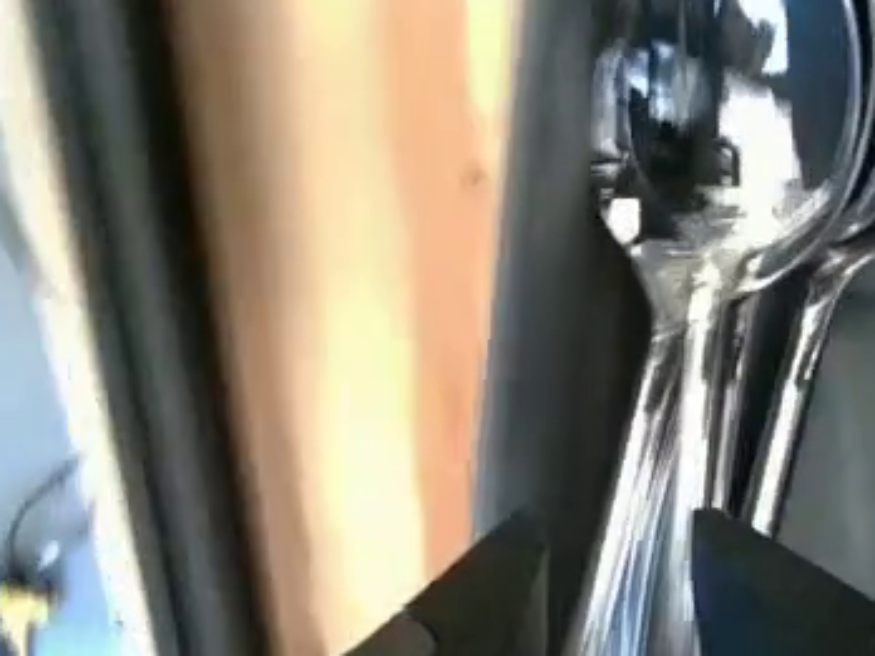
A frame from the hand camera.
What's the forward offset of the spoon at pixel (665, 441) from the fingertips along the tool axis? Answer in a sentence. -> The spoon at pixel (665, 441) lies ahead of the gripper tips, along the gripper axis, by 3.4 cm.
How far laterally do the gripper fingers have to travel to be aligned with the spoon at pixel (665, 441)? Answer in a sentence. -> Lining my fingers up with the spoon at pixel (665, 441) takes a sideways move of 0.8 cm to the right.
